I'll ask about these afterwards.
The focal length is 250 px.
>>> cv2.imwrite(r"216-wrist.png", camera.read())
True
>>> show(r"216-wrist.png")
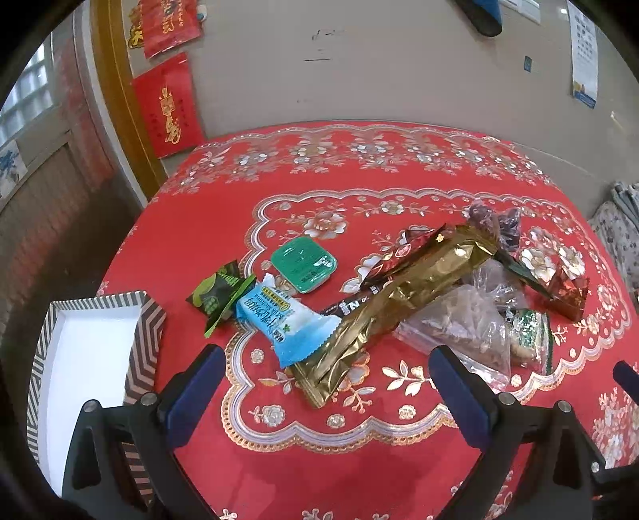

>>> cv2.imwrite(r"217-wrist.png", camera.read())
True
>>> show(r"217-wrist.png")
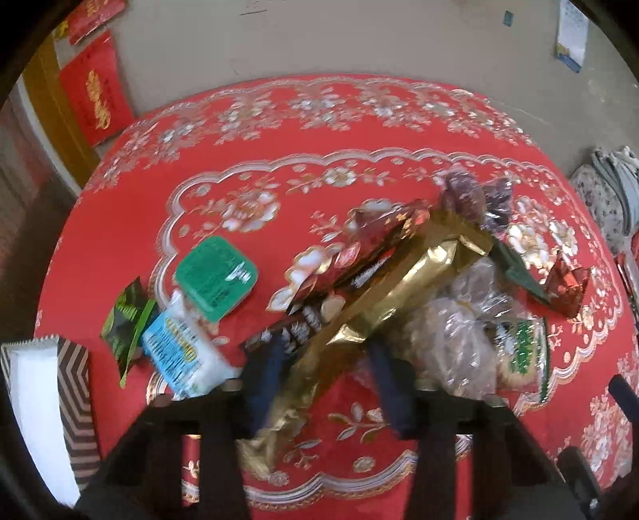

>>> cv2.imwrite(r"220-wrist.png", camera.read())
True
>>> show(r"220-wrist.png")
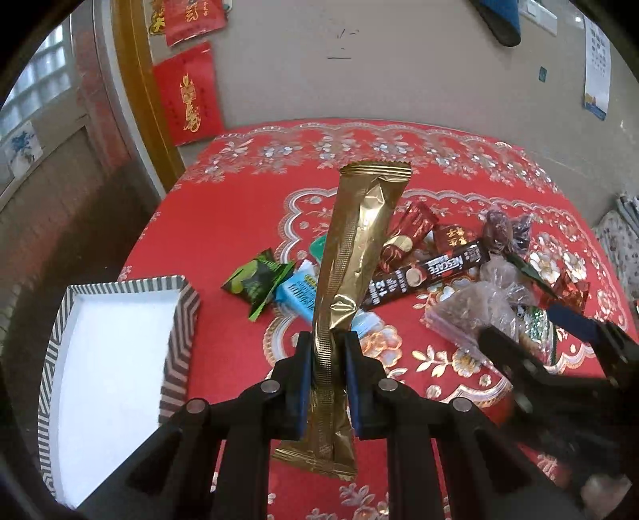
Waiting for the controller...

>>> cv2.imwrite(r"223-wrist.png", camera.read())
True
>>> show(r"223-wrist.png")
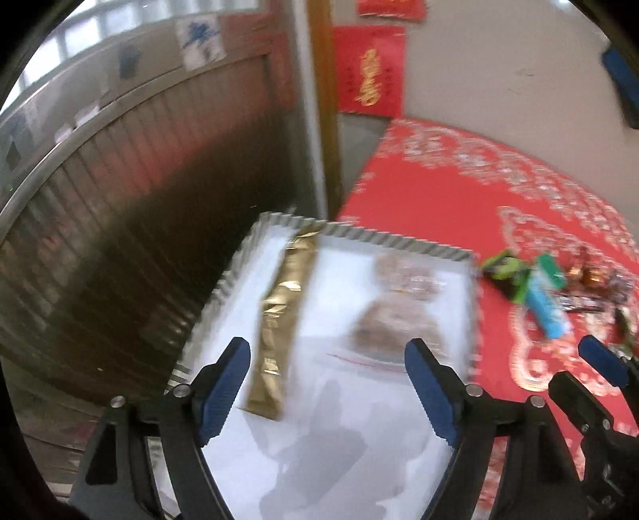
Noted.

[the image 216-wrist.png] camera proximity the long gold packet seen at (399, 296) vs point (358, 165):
The long gold packet seen at (399, 296)
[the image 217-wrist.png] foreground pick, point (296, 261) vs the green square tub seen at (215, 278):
The green square tub seen at (215, 278)
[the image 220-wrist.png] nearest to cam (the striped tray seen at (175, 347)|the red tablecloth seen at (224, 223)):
The striped tray
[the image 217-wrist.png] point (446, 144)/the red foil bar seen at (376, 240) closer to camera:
The red foil bar seen at (376, 240)
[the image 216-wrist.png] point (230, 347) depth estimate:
18 centimetres
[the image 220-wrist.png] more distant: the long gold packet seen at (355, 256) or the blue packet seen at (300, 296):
The blue packet
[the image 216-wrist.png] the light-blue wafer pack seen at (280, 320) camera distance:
16 centimetres
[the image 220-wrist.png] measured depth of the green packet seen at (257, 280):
20 centimetres
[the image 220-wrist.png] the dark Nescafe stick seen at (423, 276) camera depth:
21 centimetres
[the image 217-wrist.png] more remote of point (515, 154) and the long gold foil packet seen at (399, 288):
Point (515, 154)
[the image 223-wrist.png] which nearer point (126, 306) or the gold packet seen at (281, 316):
The gold packet seen at (281, 316)
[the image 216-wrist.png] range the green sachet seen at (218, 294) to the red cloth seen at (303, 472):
15 centimetres
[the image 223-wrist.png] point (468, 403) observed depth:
6 centimetres
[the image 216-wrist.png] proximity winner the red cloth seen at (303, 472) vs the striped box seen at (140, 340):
The red cloth
